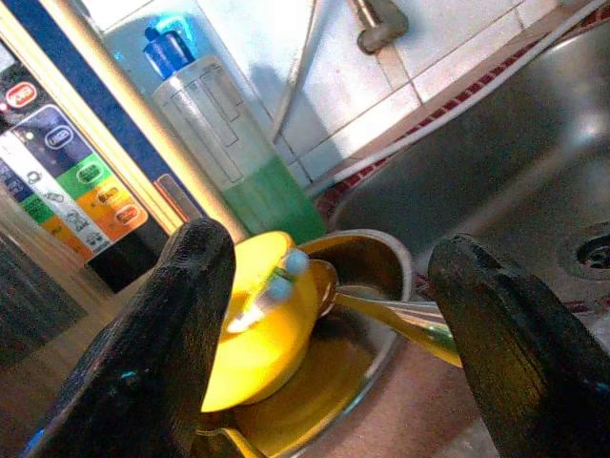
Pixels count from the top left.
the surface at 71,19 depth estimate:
0.250 m
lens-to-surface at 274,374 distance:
0.178 m
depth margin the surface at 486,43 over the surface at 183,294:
0.471 m
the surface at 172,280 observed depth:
0.071 m
